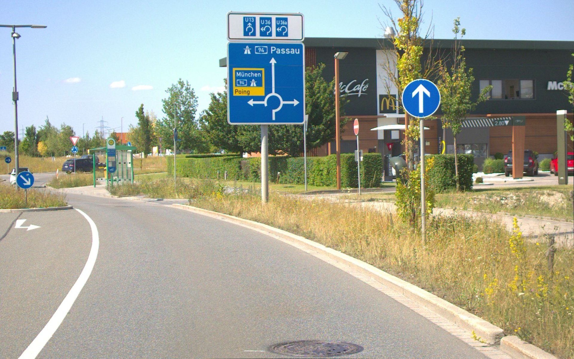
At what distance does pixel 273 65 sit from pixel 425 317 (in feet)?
75.4

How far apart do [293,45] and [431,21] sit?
16.1 m

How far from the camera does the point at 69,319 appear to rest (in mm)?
10038

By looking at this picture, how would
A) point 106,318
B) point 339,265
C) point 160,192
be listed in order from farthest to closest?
point 160,192 → point 339,265 → point 106,318

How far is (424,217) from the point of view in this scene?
17081 millimetres

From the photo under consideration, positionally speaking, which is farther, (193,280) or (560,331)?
(193,280)

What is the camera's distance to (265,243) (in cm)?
1945

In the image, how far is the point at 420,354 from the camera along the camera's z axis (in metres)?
8.15

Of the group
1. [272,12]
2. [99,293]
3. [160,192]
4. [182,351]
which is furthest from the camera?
[160,192]

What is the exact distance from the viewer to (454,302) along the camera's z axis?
10.5 meters

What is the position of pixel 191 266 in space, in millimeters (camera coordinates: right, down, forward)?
(-1368, 1322, 15016)

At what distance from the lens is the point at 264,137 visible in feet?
175

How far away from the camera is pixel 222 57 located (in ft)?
106

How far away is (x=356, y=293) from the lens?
11779 millimetres

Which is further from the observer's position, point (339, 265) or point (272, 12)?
point (272, 12)

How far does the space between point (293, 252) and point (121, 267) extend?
3442 mm

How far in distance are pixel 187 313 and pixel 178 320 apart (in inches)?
22.2

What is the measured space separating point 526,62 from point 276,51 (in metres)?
47.0

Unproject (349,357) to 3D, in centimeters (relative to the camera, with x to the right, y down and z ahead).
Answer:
(51, 142, 810)

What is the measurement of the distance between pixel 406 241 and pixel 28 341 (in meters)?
6.78

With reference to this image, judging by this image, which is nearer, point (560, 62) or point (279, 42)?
point (279, 42)

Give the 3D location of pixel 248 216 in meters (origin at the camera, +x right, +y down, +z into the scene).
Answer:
(-0.97, 1.07, 27.04)

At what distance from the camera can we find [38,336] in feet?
29.7
